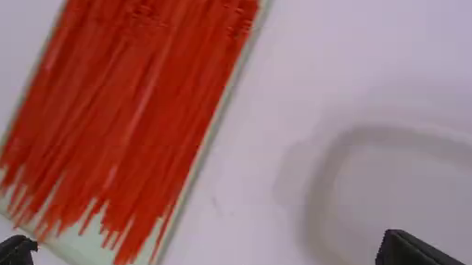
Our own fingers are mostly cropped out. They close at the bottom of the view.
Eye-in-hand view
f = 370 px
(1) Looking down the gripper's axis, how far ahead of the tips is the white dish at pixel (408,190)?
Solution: 17.7cm
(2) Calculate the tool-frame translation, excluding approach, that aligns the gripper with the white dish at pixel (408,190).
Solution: 16.9cm right; 11.2cm down
